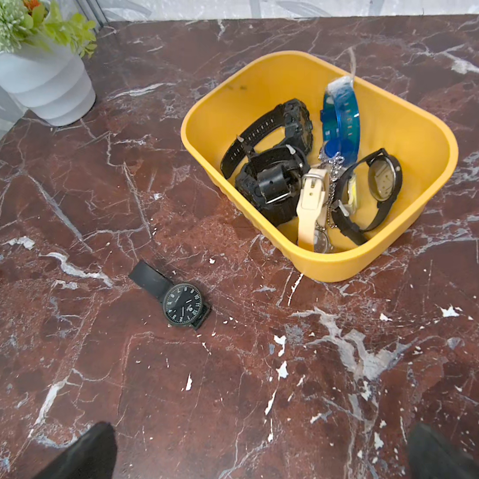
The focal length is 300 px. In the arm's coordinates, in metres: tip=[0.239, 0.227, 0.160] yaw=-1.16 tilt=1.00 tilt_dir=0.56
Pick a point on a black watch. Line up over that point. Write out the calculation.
Black watch: pixel (182, 304)
Going straight down, the gripper lands at: (307, 443)
Gap right in the image ≈ -0.110 m
Gap up in the image ≈ 0.108 m
Image right, in the arm's axes = (cos(yaw), sin(yaw)) = (cos(-1.16), sin(-1.16)) = (0.399, -0.917)
Image up, in the arm's axes = (-sin(yaw), cos(yaw)) = (0.917, 0.399)
Move = gap right * image right + gap up * image up = -0.110 * (0.399, -0.917) + 0.108 * (0.917, 0.399) = (0.055, 0.144) m
Target = tip + move = (0.239, 0.227) + (0.055, 0.144) = (0.294, 0.371) m
Distance to move = sqrt(0.055^2 + 0.144^2) = 0.154 m
Lined up before moving (within 0.02 m)? 0.154 >= 0.02, so no
